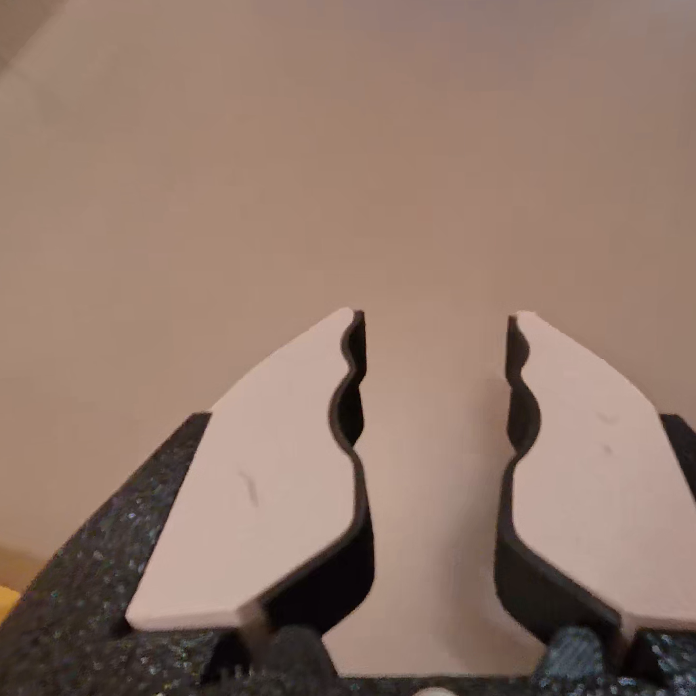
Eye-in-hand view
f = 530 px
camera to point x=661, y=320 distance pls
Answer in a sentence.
The depth of point x=661, y=320 is 203 mm.
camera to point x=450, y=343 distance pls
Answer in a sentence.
The depth of point x=450, y=343 is 232 mm.
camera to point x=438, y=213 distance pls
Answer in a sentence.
The depth of point x=438, y=213 is 250 mm.
